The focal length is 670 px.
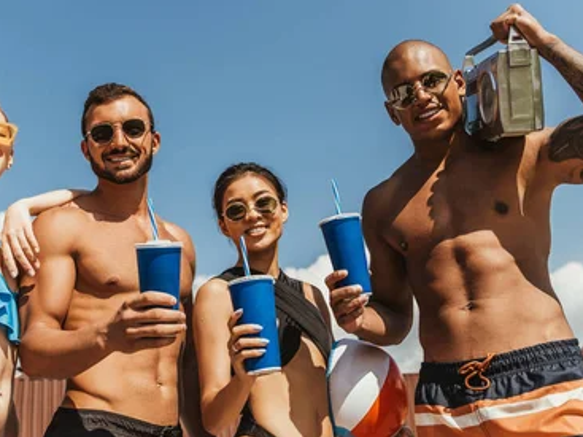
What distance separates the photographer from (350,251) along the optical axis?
2901 mm

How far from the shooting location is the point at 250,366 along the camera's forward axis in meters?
2.47

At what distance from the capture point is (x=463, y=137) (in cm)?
338

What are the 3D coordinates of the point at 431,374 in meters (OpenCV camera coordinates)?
(0.63, 0.71, 3.10)

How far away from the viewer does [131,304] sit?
2278mm

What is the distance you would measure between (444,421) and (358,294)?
2.31 feet

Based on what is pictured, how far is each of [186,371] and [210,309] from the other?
0.62 meters

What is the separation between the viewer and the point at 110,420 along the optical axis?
9.37 feet

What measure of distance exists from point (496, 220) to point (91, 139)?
6.47 feet

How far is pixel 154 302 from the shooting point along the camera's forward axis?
88.2 inches

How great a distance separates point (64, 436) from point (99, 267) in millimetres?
756

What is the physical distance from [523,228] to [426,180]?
20.3 inches

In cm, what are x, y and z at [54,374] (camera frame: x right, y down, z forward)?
(-90, 59, 249)

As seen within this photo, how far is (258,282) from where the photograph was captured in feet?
8.23

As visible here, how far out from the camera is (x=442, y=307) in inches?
122

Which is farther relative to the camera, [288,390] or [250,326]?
[288,390]

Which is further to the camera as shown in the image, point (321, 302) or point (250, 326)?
point (321, 302)

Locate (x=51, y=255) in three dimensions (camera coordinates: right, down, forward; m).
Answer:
(-1.11, 0.17, 3.03)

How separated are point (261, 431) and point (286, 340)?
0.43 metres

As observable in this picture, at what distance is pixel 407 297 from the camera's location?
3.54 m

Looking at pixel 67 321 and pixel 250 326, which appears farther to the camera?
pixel 67 321
